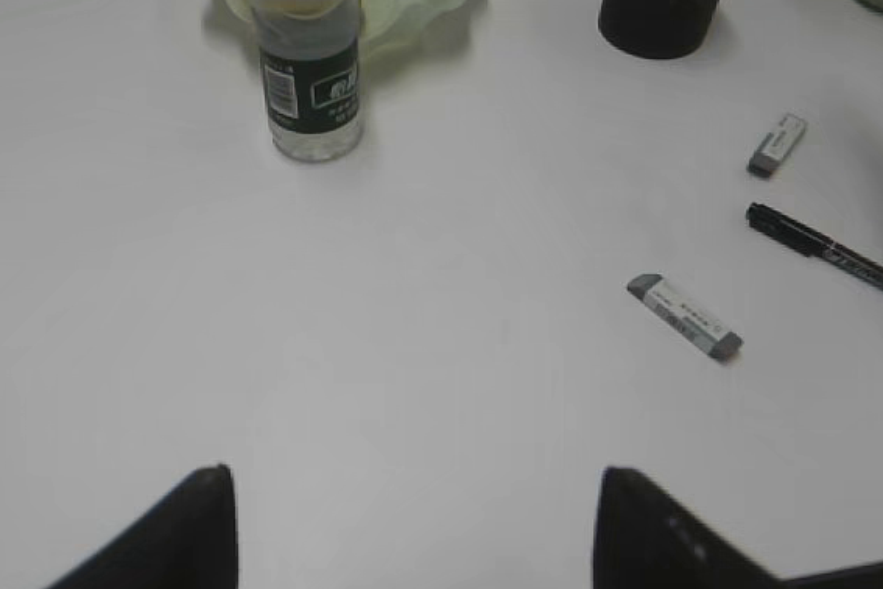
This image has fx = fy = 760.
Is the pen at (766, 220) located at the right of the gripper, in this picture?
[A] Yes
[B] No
[A]
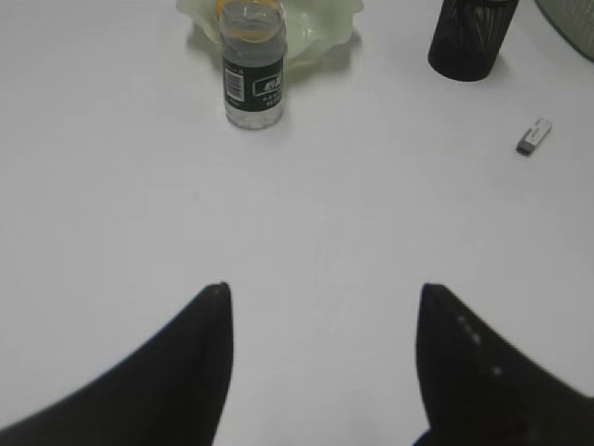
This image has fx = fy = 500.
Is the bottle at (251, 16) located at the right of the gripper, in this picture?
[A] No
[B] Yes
[A]
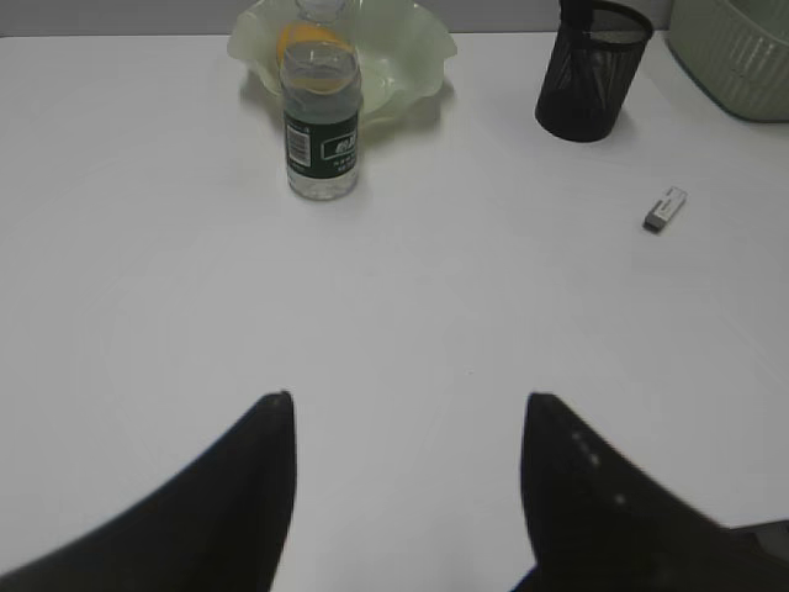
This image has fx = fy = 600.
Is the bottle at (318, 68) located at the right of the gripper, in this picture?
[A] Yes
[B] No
[B]
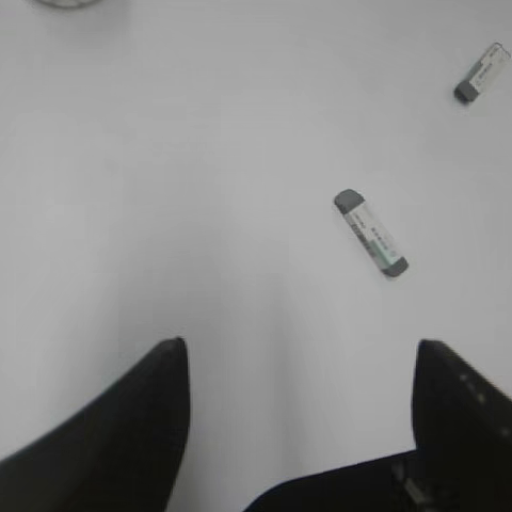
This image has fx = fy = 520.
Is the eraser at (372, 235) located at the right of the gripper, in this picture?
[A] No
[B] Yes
[B]
